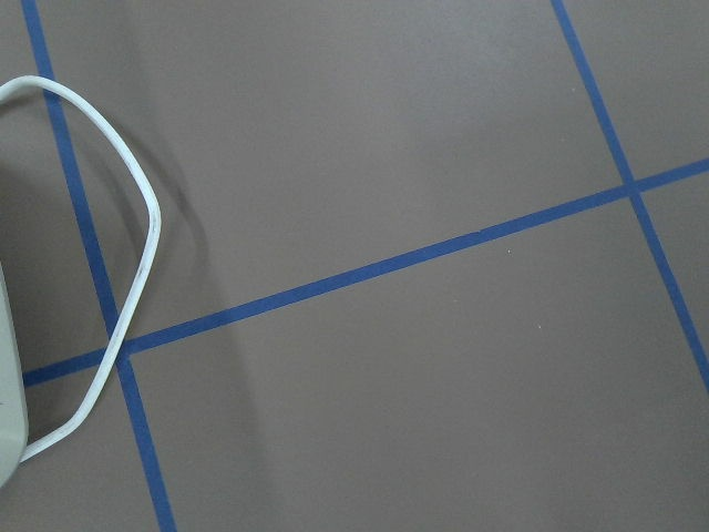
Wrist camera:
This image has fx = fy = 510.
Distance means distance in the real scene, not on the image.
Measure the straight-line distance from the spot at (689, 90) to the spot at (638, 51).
5.4 cm
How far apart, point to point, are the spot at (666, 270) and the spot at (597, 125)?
12.9 cm
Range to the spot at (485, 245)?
39.6 cm
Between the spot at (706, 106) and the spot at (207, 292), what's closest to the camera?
the spot at (207, 292)
